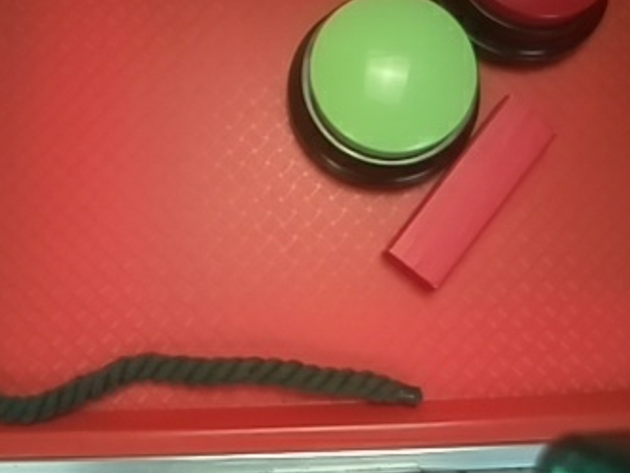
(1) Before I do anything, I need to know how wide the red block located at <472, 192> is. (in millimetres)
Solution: Looks like 30 mm.
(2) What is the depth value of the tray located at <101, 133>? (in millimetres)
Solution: That's 306 mm.
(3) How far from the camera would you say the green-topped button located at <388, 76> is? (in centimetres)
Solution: Estimated at 27.2 cm.
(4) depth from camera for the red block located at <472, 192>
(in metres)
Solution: Depth: 0.292 m.
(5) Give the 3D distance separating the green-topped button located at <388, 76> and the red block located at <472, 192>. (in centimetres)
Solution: Looks like 6.6 cm.
